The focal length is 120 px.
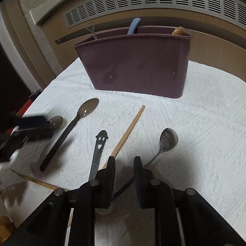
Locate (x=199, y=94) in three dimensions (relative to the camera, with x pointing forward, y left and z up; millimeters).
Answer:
(176, -136, 54)

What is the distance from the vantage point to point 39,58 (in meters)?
0.415

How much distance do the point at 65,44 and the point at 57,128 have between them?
0.446 meters

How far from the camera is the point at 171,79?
0.154 m

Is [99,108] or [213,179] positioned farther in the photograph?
[99,108]

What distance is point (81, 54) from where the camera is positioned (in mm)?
171

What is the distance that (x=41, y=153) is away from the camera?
0.569 feet

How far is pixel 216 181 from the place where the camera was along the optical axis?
95 mm

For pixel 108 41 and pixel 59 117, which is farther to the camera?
pixel 59 117

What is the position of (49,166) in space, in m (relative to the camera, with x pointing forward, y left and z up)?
(0.154, 0.119, -0.069)

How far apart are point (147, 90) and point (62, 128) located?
163mm

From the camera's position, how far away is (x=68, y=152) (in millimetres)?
164

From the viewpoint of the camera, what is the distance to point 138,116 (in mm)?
175

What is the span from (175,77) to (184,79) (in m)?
0.018

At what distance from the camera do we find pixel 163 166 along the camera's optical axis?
0.413 ft

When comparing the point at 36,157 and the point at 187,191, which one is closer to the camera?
the point at 187,191
